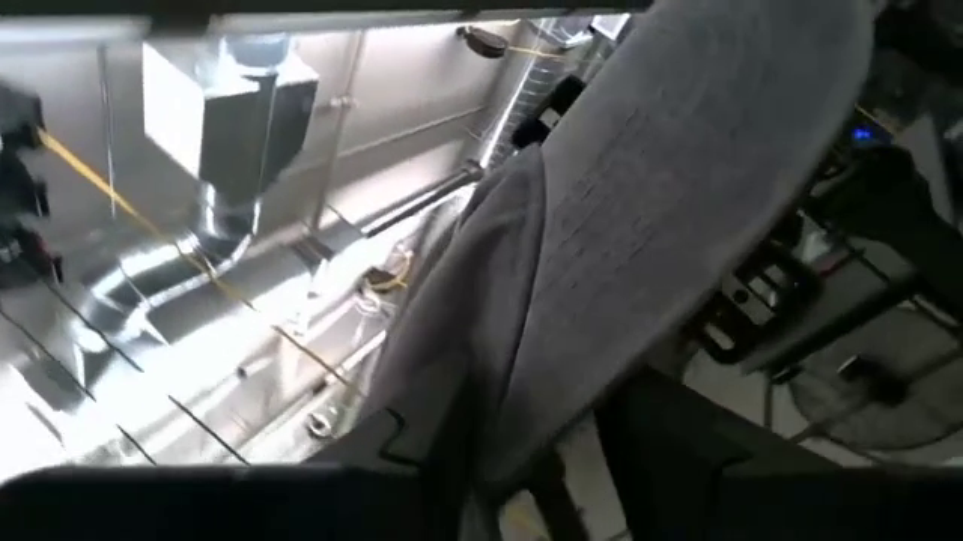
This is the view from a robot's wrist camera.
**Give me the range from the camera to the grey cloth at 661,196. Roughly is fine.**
0.10 m.

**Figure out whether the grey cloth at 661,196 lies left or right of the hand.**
Right.

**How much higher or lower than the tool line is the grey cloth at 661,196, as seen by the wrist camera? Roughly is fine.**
Up: 0.04 m.

